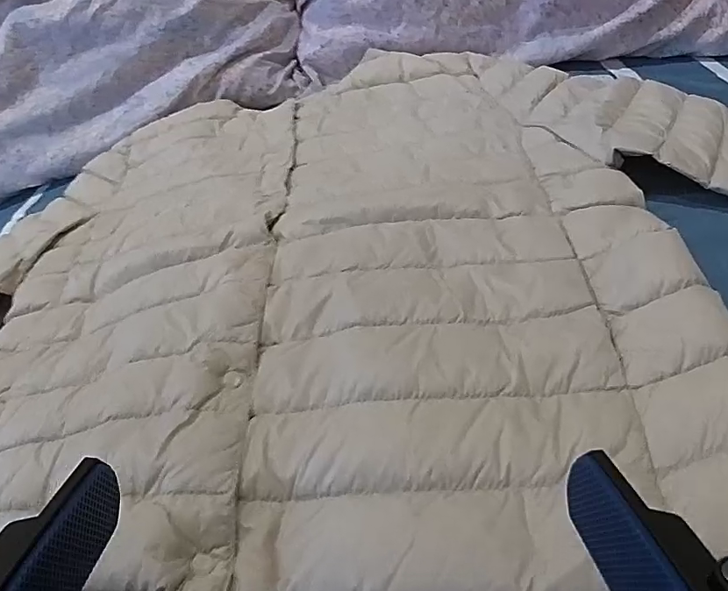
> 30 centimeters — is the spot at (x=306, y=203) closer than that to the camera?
no
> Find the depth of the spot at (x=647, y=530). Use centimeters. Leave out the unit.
8.0
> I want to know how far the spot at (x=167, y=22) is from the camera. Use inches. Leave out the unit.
23.2
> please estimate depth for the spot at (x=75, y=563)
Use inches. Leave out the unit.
3.5
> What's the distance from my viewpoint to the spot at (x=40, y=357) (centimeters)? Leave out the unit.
35.1
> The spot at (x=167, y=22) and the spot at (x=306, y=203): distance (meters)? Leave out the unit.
0.389
